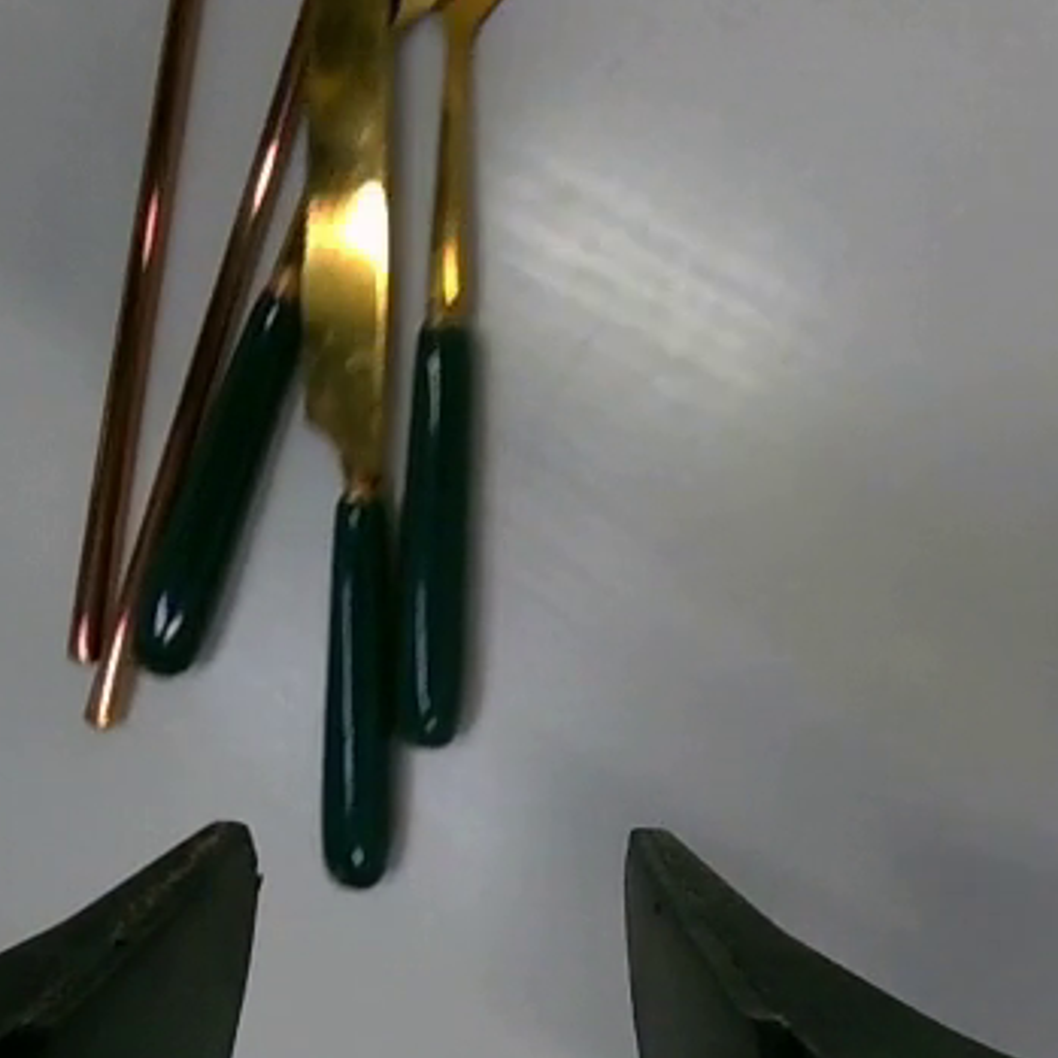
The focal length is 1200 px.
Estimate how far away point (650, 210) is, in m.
0.210
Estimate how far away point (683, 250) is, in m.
0.210
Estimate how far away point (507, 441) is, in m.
0.226
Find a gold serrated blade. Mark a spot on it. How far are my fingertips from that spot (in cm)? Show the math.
Where the fingertips would meet: pixel (434, 853), depth: about 14.9 cm
Gold serrated blade: pixel (350, 71), depth: about 21.3 cm
Forward = object depth - fingertip depth = 21.3 - 14.9 = 6.4 cm
Right of the fingertips: about -1.8 cm
Down from the fingertips: about -13.3 cm
Total distance = sqrt(forward^2 + right^2 + down^2) = sqrt(6.4^2 + (-1.8)^2 + (-13.3)^2) = 14.9 cm
